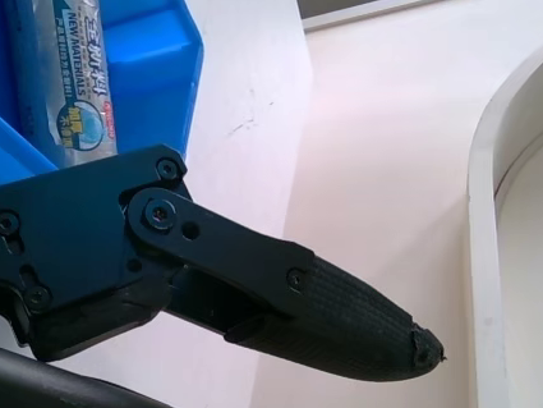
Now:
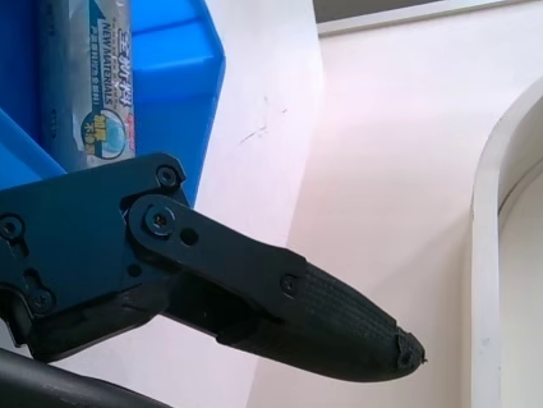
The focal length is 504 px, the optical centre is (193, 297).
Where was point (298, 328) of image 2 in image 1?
moved
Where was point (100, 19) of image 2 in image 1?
[65, 10]
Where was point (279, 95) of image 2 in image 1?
[265, 87]
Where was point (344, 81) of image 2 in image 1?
[332, 73]
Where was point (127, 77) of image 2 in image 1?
[99, 65]
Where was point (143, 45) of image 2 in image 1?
[118, 36]
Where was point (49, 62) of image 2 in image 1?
[19, 54]
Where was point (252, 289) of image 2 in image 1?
moved
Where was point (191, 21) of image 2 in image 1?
[164, 8]
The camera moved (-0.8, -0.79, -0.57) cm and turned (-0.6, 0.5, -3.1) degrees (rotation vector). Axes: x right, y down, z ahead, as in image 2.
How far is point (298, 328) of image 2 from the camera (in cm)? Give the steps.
In image 1: it moved, so can't triangulate
Depth by eye ≈ 9.4 cm
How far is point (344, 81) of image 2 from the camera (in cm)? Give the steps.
In image 1: (332, 73)
Lens distortion: small
Without the rotation = (332, 73) rotated by (0.6, -0.5, 3.1) degrees = (340, 75)
Disparity in y = 75 - 81 = -6 px, too small to triangulate
Depth by eye ≈ 91.4 cm
